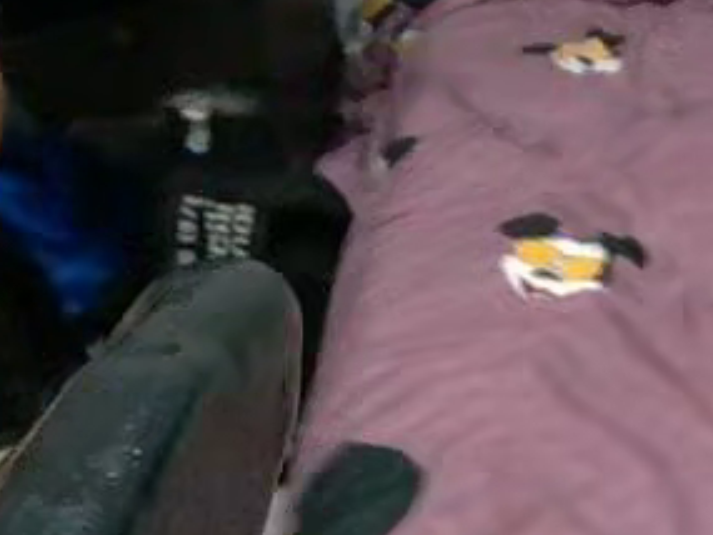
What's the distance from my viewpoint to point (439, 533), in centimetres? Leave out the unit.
56.3
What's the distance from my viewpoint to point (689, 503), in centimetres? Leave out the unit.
55.3
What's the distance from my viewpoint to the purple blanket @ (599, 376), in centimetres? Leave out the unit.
67.3
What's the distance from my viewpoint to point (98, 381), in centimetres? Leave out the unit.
7.7
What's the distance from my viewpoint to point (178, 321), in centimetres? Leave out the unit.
8.5
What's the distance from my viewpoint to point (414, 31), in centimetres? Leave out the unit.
130.1
